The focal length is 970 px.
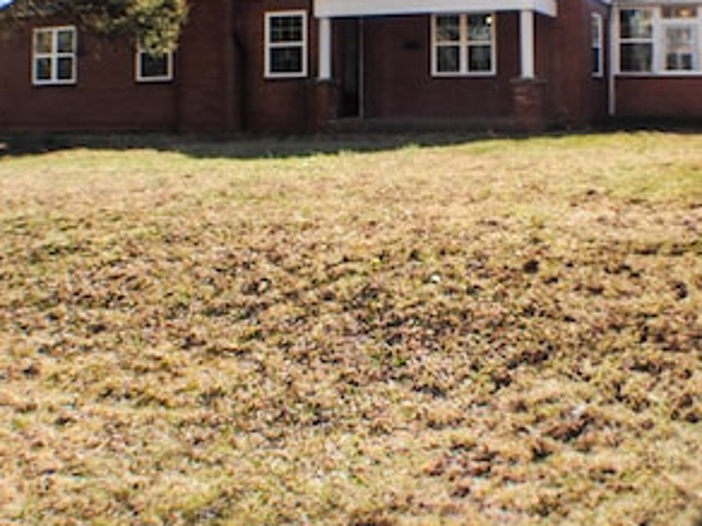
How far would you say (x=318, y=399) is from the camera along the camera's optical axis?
5.77 m

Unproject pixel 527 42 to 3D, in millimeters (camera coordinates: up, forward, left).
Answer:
(3952, 16941, -3157)

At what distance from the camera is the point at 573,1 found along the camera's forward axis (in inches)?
716

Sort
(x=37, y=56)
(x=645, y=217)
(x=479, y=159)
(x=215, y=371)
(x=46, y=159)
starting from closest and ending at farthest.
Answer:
(x=215, y=371) → (x=645, y=217) → (x=479, y=159) → (x=46, y=159) → (x=37, y=56)

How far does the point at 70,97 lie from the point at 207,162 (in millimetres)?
10453

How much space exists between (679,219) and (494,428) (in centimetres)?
329

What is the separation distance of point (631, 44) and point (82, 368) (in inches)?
653

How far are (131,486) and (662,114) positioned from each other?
56.6ft

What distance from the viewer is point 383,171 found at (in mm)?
11362

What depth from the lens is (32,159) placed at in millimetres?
15510

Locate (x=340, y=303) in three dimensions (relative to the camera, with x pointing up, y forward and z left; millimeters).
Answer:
(-278, 6906, 65)

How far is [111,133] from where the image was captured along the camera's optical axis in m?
21.5

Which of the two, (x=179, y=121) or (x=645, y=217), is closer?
(x=645, y=217)

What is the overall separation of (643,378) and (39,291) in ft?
15.9

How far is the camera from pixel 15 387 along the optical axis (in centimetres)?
651

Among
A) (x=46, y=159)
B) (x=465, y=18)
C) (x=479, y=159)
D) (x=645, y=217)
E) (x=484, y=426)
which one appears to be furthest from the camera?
(x=465, y=18)

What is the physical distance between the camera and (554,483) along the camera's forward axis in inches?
183

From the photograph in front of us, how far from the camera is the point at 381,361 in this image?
6.11 metres

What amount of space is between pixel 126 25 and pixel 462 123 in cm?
625

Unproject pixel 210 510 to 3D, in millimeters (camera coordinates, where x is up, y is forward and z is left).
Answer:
(-1174, 4873, 658)

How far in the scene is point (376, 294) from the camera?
22.8ft

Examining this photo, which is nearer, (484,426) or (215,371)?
(484,426)

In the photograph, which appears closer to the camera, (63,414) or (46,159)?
(63,414)
